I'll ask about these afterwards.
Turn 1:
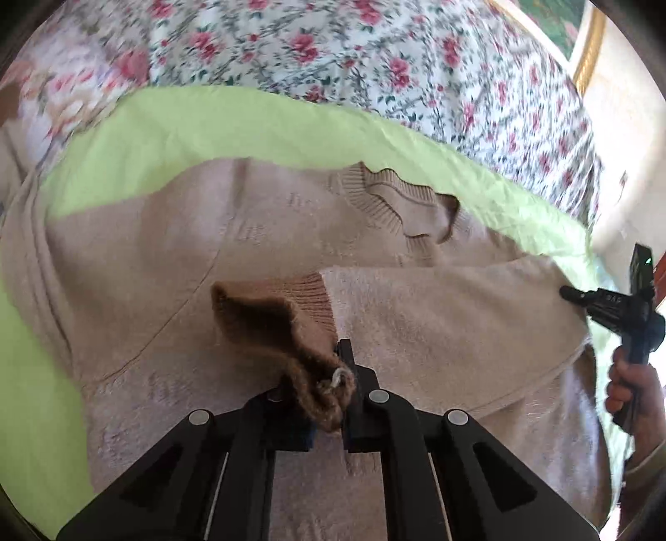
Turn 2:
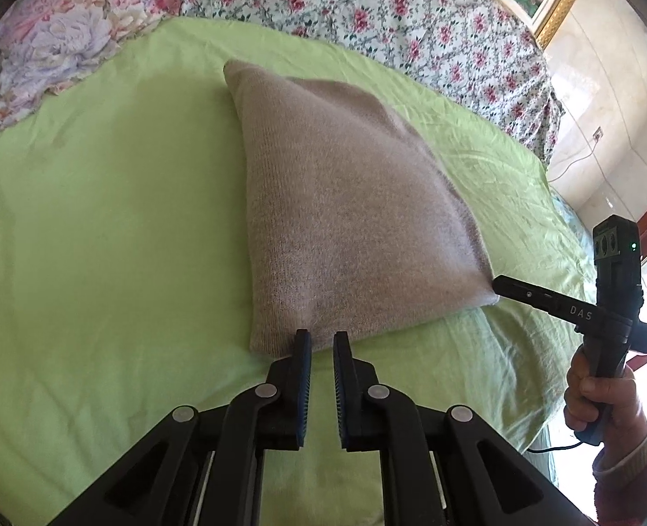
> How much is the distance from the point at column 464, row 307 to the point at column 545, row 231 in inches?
roughly 18.6 in
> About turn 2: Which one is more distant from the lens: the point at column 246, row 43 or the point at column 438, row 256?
the point at column 246, row 43
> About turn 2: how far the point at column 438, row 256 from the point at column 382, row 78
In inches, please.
roughly 19.2 in
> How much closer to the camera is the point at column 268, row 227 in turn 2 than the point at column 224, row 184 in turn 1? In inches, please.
1.9 in
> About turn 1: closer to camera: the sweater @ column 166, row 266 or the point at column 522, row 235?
the sweater @ column 166, row 266
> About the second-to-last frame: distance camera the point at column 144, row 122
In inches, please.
roughly 8.4 in
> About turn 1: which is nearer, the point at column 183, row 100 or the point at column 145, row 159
the point at column 145, row 159
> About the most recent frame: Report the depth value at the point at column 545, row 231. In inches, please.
roughly 17.8 in
